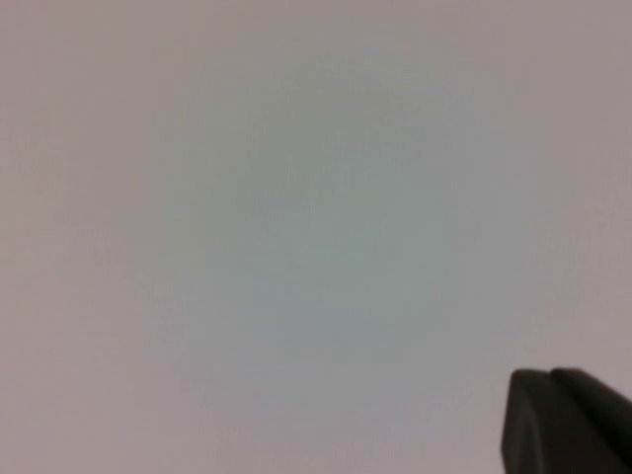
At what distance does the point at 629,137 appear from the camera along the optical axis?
0.291m

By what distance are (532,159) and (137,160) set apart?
19.6 centimetres

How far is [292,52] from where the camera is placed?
0.961 ft

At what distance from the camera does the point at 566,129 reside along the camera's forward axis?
11.48 inches

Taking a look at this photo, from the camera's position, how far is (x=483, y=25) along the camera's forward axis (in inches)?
11.33

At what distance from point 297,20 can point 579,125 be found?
0.477ft

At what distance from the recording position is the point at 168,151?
30.1cm

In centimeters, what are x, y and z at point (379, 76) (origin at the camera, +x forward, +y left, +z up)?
(29.2, -3.5, 8.2)

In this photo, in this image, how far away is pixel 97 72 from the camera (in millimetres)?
298

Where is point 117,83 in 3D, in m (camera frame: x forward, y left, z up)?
(0.298, 0.095, 0.080)

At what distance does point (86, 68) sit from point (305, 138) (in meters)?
0.114

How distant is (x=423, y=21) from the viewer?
0.947 feet

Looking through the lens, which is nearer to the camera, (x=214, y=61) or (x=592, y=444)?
(x=592, y=444)

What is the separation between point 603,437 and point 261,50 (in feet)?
0.818

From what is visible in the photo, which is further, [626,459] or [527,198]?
[527,198]

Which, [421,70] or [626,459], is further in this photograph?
[421,70]

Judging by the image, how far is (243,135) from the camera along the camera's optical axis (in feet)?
0.980

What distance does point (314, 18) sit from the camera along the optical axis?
0.291 metres

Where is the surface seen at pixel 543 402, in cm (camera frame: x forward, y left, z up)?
(9.6, -3.8, -2.5)

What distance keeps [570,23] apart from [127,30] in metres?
0.213
